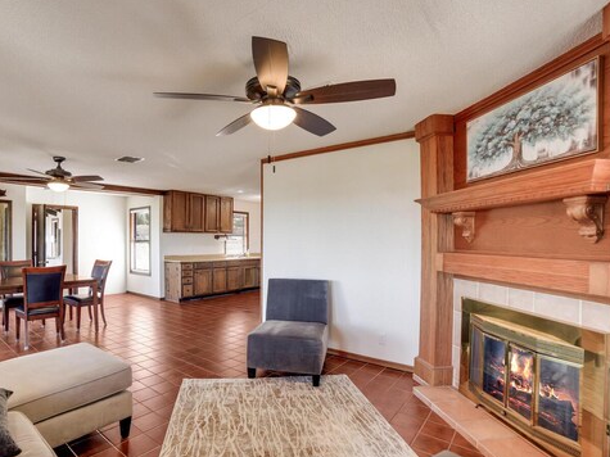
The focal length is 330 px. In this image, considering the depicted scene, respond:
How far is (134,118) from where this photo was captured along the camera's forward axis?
2.78m

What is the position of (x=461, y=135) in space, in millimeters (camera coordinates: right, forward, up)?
(1251, 2943, 751)

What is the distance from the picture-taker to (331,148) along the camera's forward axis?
381 centimetres

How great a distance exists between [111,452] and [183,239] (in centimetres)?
574

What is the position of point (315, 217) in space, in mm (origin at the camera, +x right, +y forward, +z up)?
(86, 3886, 114)

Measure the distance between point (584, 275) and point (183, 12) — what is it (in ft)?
7.75

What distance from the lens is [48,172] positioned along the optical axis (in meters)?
3.78

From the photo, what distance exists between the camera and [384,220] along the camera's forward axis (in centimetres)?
351

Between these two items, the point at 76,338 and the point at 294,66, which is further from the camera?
the point at 76,338

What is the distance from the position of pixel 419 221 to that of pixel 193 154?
270 centimetres

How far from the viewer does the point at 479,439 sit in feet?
7.18

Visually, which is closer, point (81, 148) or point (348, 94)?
point (348, 94)

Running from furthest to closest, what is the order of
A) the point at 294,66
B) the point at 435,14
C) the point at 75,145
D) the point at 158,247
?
the point at 158,247 → the point at 75,145 → the point at 294,66 → the point at 435,14

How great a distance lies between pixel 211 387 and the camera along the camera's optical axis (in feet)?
9.07

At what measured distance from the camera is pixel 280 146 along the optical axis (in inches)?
150

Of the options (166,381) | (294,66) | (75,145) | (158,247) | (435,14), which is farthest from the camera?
(158,247)

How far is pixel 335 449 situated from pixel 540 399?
1.27 metres

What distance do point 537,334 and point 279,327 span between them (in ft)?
6.26

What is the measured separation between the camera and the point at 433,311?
2995mm

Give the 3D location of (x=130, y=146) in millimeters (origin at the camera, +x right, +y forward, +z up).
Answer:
(-2018, 3617, 927)

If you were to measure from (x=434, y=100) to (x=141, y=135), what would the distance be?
106 inches

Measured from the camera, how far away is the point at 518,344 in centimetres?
229

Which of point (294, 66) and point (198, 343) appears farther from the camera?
point (198, 343)
